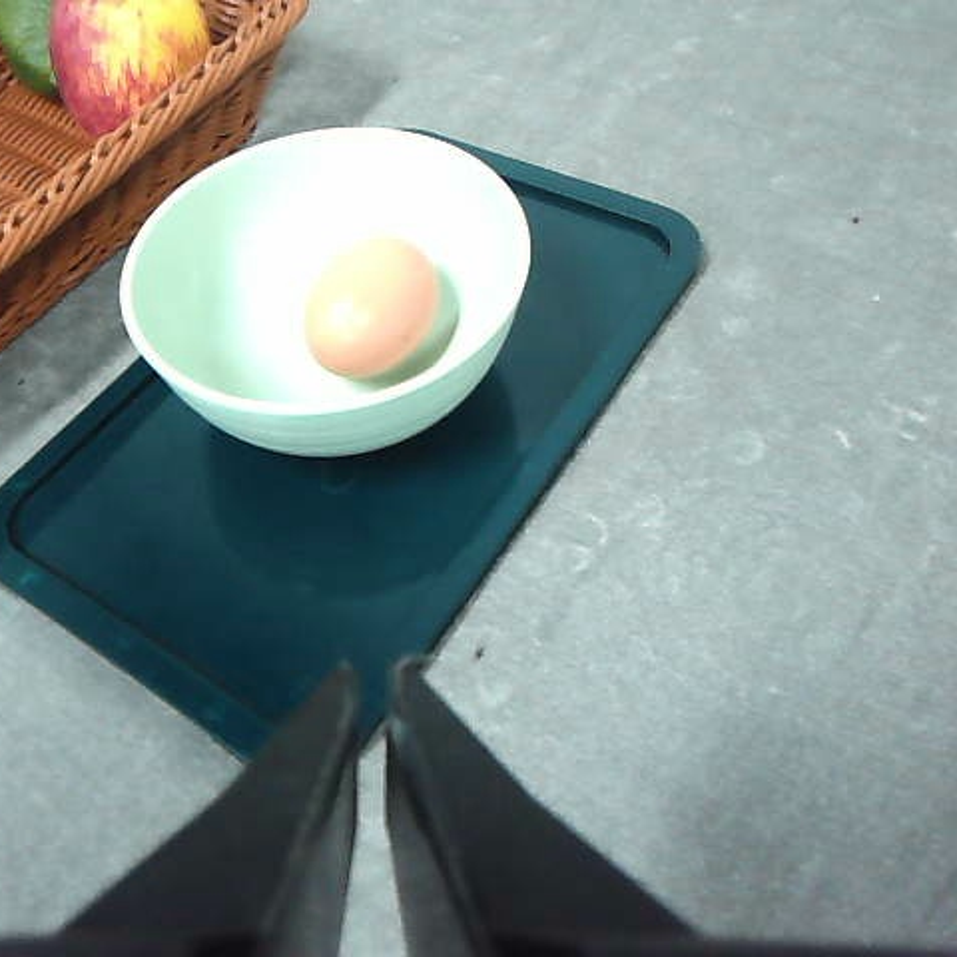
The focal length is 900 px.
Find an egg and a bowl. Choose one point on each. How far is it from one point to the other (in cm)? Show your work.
Egg: pixel (371, 306), depth: about 30.5 cm
Bowl: pixel (224, 300), depth: about 33.5 cm
Difference in the image plane: about 5.5 cm
Depth difference = 33.5 - 30.5 = 3.0 cm
Total distance = sqrt(difference in the image plane^2 + depth difference^2) = sqrt(5.5^2 + 3.0^2) = 6.3 cm
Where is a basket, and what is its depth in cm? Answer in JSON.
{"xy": [14, 150], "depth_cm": 44.8}
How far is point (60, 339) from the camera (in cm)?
37.7
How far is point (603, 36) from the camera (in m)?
0.46
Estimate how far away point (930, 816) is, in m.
0.24
